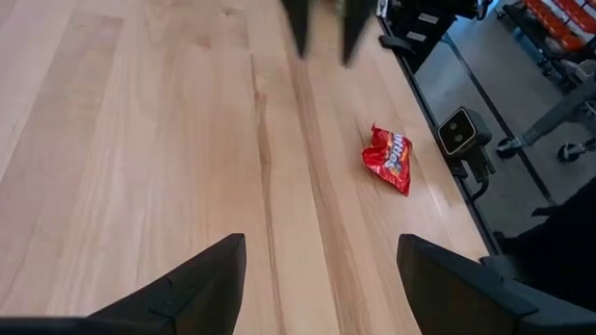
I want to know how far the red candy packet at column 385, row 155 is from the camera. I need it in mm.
355 mm
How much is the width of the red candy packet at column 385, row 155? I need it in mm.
54 mm
